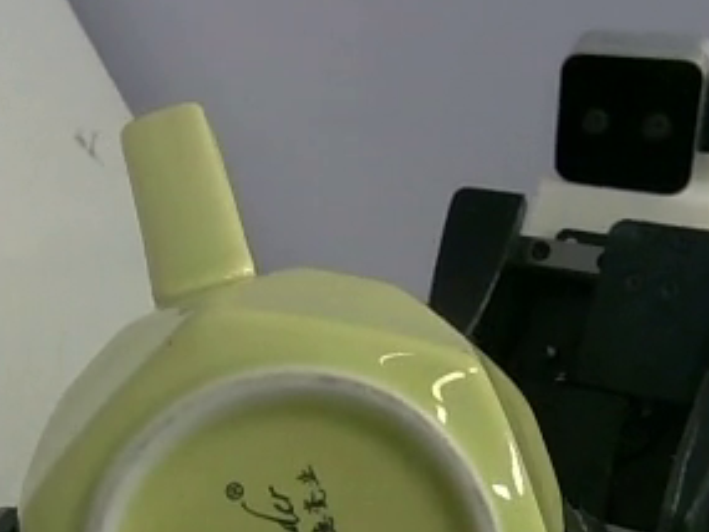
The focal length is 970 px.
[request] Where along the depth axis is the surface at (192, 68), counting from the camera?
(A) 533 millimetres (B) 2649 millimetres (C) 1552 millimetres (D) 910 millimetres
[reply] D
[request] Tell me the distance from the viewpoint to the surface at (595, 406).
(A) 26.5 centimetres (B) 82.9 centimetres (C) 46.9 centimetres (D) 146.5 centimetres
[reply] A
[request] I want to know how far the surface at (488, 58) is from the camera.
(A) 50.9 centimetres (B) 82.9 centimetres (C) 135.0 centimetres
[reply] B
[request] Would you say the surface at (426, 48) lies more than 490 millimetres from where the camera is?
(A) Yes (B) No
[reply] A
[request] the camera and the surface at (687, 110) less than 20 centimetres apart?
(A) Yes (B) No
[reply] B
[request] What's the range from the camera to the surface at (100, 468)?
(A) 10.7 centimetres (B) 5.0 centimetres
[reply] A
